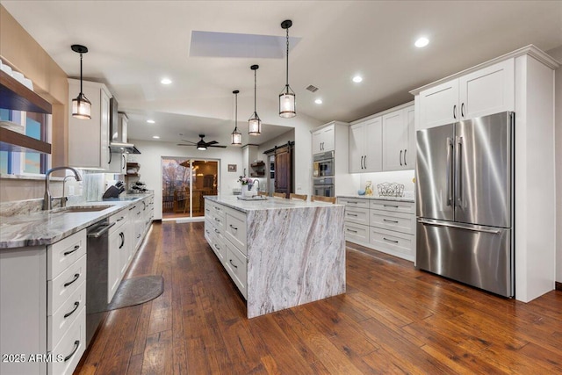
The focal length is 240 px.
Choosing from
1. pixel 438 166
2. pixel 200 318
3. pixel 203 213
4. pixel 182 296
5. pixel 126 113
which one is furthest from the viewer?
pixel 203 213

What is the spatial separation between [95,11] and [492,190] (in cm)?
411

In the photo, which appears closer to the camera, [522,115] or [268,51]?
[522,115]

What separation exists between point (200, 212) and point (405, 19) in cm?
732

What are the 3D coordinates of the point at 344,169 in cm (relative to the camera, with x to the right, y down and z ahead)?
(134, -39, 510)

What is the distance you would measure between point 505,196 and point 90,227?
365cm

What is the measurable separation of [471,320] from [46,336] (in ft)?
9.35

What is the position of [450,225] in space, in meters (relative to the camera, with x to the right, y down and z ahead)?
(1.99, 0.45, 2.87)

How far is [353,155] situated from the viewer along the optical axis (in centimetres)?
502

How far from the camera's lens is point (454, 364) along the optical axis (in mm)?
1544

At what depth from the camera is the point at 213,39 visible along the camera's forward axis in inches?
127

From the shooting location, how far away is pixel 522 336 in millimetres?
1821

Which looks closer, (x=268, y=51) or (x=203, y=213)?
(x=268, y=51)

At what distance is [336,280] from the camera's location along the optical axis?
2506mm

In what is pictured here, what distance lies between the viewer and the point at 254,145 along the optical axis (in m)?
7.98

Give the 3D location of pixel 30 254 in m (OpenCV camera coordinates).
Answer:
(-1.13, 0.30, 1.09)

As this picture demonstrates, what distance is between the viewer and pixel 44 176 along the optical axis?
2336 millimetres

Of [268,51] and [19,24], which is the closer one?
[19,24]

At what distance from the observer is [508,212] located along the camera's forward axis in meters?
2.43

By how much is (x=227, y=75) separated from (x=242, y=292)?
3.25 meters

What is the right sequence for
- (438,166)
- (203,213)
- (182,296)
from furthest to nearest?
1. (203,213)
2. (438,166)
3. (182,296)

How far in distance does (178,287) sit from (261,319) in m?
1.14

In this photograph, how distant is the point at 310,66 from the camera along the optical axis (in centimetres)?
378
